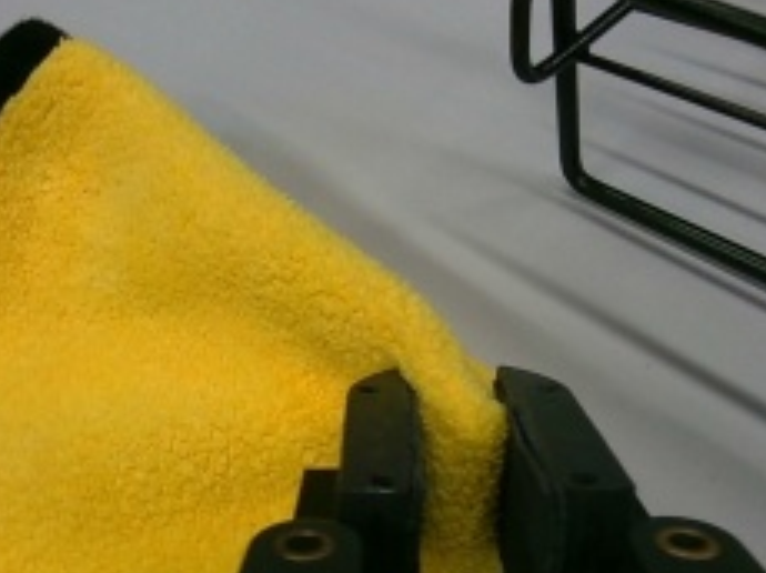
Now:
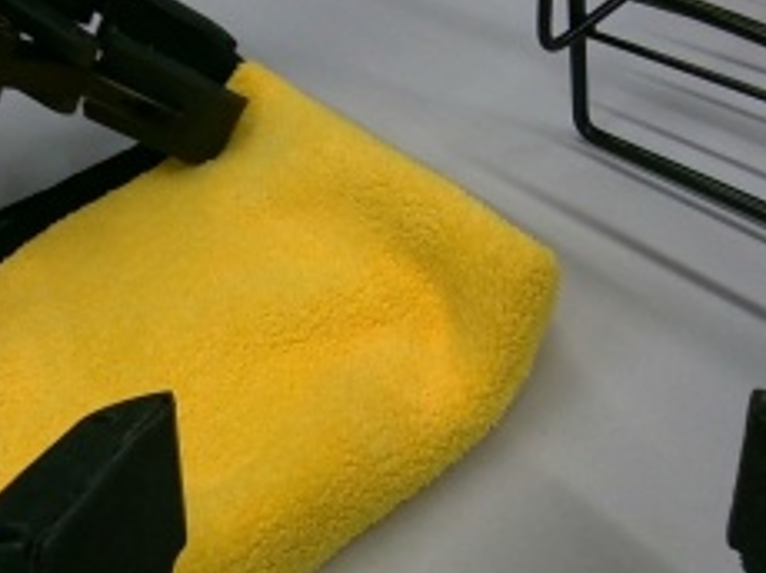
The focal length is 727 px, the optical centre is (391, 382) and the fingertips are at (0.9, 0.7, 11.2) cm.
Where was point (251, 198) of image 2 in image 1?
[107, 280]
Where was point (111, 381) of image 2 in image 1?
out of view
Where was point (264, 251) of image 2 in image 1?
[135, 364]
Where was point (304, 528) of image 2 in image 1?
out of view
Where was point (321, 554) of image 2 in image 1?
out of view
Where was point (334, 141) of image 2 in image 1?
[215, 200]
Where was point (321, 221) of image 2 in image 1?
[212, 321]
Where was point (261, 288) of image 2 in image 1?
[128, 423]
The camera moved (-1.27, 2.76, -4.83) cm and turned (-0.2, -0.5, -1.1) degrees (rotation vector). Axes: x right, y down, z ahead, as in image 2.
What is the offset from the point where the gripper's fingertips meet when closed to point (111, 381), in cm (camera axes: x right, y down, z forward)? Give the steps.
In image 1: out of view, so can't triangulate
Depth ~ 17.2 cm
Right of the camera = (x - centre x) * depth / focal length = (111 - 391) * 17.2 / 727 = -6.6 cm
Down from the camera = (y - centre y) * depth / focal length = (381 - 382) * 17.2 / 727 = 0.0 cm
From the fingertips = (right, down, depth) - fingertips = (-6.6, 0.0, 17.2) - (0.9, 0.7, 11.2) = (-7.5, -0.7, 6.0) cm
Between the fingers? no
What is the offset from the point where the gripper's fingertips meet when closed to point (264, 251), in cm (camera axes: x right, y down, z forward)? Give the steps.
In image 1: (135, 364)
Lens distortion: small
Without the rotation = (135, 364) rotated by (0.2, 0.5, 1.1) degrees = (142, 357)
Disparity in x = 142 - 264 = -122 px
Pixels from centre = 142 - 391 = -249 px
Depth = (focal length * move right - pixels from centre * move ahead) / disparity = (727 * (-1.27) - (-249) * (-4.83)) / (-122) = (-923.29 - 1202.67) / (-122) = -2125.96 / (-122) = 17.4 cm
Right of the camera = (x - centre x) * depth / focal length = (264 - 391) * 17.4 / 727 = -3.0 cm
Down from the camera = (y - centre y) * depth / focal length = (251 - 382) * 17.4 / 727 = -3.1 cm
From the fingertips = (right, down, depth) - fingertips = (-3.0, -3.1, 17.4) - (0.9, 0.7, 11.2) = (-3.9, -3.8, 6.2) cm
Between the fingers? no
